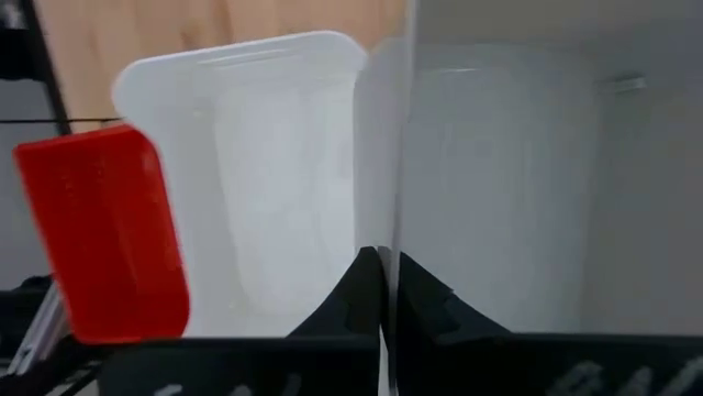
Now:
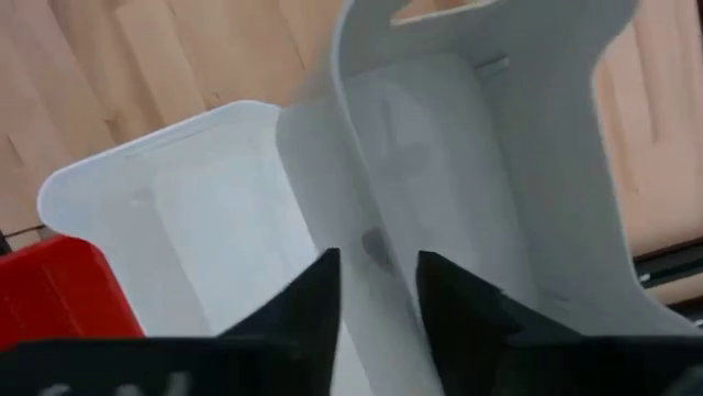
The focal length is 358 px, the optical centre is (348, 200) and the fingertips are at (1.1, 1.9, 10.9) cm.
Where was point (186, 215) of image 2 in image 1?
[237, 139]
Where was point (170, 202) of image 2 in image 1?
[226, 123]
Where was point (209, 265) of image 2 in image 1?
[245, 194]
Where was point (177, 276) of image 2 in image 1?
[215, 196]
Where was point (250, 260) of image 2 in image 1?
[284, 200]
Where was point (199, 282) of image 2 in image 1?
[233, 207]
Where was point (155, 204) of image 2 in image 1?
[214, 121]
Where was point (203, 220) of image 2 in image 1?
[251, 149]
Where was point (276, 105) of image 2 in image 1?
[361, 46]
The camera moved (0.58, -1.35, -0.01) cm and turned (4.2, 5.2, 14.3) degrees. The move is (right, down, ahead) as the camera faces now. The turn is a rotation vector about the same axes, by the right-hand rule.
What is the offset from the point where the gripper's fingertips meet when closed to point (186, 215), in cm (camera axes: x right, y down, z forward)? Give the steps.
Match in image 1: (237, 139)
Lens distortion: small
Corrected for the turn = (237, 139) rotated by (-4.2, -5.2, -14.3) degrees = (193, 198)
Parallax in y = 198 − 215 = -17 px
Pixels from centre = 198 − 200 = -2 px
Depth = (focal length × move down − pixels from centre × move ahead) / parallax = (358 × (-1.35) − (-2) × (-0.01)) / (-17) = (-483.3 − 0.02) / (-17) = -483.32 / (-17) = 28.4 cm
Right of the camera = (x − centre x) × depth / focal length = (186 − 348) × 28.4 / 358 = -12.9 cm
Down from the camera = (y − centre y) × depth / focal length = (215 − 200) × 28.4 / 358 = 1.2 cm
From the fingertips = (right, down, depth) − fingertips = (-12.9, 1.2, 28.4) − (1.1, 1.9, 10.9) = (-14.0, -0.7, 17.5) cm
Between the fingers? no
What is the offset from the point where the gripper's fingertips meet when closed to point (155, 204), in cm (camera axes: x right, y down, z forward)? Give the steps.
Match in image 1: (214, 121)
Lens distortion: small
Corrected for the turn = (214, 121) rotated by (-4.2, -5.2, -14.3) degrees = (165, 186)
Parallax in y = 186 − 204 = -18 px
Pixels from centre = 186 − 200 = -14 px
Depth = (focal length × move down − pixels from centre × move ahead) / parallax = (358 × (-1.35) − (-14) × (-0.01)) / (-18) = (-483.3 − 0.14) / (-18) = -483.44 / (-18) = 26.9 cm
Right of the camera ≈ -14.7 cm
Down from the camera ≈ 0.3 cm
From the fingertips = (right, down, depth) − fingertips = (-14.7, 0.3, 26.9) − (1.1, 1.9, 10.9) = (-15.8, -1.6, 16.0) cm
Between the fingers? no
